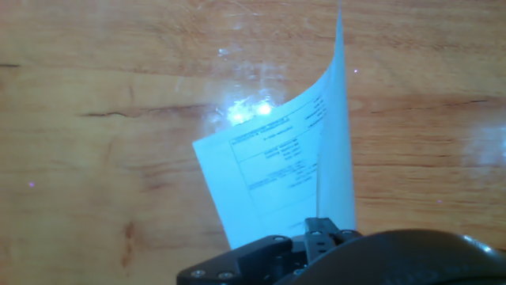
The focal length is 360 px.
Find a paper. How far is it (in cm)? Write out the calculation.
Location: (264, 174)
Opposite edges: (211, 135), (347, 126)
Apparent size = √((347 − 211)² + (135 − 126)²) = 136 px
Actual size ≈ 15.9 cm
Distance from the camera = focal length × actual size / apparent size = 360 × 15.9 / 136 = 42.1 cm
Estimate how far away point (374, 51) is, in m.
0.422
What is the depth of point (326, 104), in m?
0.419
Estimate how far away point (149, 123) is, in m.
0.433
